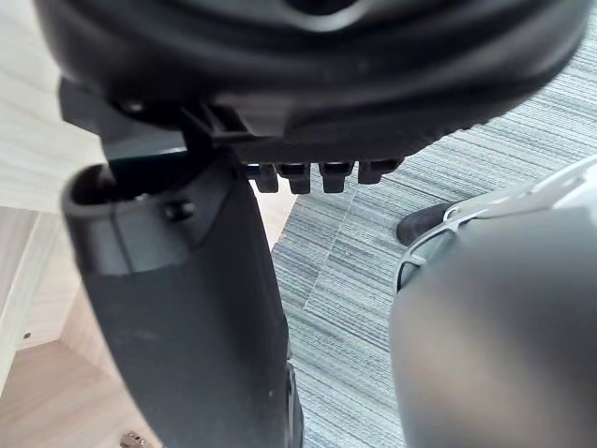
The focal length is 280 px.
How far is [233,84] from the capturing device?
4.8cm

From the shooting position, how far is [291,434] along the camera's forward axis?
0.277ft

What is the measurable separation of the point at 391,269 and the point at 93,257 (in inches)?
22.90

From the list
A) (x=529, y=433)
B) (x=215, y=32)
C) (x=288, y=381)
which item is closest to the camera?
(x=215, y=32)

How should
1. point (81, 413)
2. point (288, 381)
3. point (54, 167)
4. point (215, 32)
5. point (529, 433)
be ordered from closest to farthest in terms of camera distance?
1. point (215, 32)
2. point (288, 381)
3. point (529, 433)
4. point (54, 167)
5. point (81, 413)

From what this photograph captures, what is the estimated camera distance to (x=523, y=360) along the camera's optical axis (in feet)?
0.454

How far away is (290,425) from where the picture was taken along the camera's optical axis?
0.082 m

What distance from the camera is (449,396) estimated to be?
15.7 cm

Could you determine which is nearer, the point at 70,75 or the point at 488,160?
the point at 70,75

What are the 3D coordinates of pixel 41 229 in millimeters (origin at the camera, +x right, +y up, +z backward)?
(-165, -3, -184)

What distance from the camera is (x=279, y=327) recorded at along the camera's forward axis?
0.074 meters

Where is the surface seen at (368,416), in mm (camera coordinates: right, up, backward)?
(142, -390, -564)

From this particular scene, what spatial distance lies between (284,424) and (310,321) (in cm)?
54.9

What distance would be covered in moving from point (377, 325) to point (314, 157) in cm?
57.0

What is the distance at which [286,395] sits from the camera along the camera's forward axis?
0.078 meters

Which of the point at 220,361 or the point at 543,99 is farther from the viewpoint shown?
the point at 543,99

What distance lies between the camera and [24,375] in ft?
1.719

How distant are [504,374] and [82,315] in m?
0.786

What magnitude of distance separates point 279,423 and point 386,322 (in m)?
0.549

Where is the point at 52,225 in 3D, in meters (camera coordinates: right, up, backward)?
(-0.164, -0.001, -0.191)

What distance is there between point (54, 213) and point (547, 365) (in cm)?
29.0

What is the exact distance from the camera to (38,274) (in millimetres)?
195
